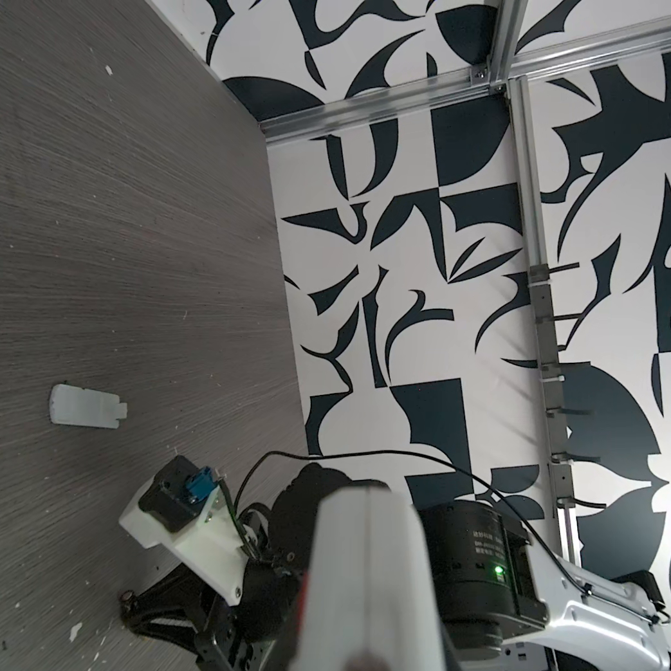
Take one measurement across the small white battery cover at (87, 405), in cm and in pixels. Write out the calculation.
Real size ≈ 5.9 cm
Opposite edges: (49, 403), (127, 409)
Size in pixels = √((127 − 49)² + (409 − 403)²) = 78 px
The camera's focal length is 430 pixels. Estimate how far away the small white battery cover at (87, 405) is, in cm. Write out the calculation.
Depth = focal length × real size ÷ size in pixels = 430 × 5.9 ÷ 78 = 32.5 cm
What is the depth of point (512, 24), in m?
0.596
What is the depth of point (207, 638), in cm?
26.5
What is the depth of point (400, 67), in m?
0.709
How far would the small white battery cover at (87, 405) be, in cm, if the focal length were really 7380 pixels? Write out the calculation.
Depth = focal length × real size ÷ size in pixels = 7380 × 5.9 ÷ 78 = 558.2 cm
